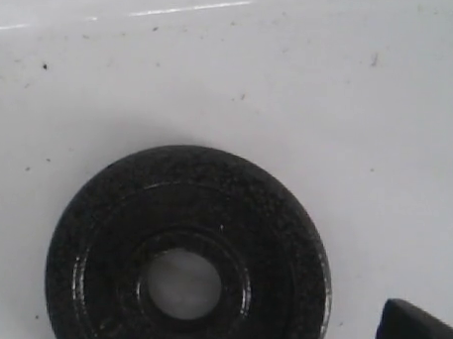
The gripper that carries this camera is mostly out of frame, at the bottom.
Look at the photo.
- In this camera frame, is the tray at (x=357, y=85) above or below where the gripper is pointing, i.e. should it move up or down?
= up
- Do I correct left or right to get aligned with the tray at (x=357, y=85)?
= right
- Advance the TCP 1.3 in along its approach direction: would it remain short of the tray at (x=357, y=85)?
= Yes
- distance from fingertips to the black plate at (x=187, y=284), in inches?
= 2.0
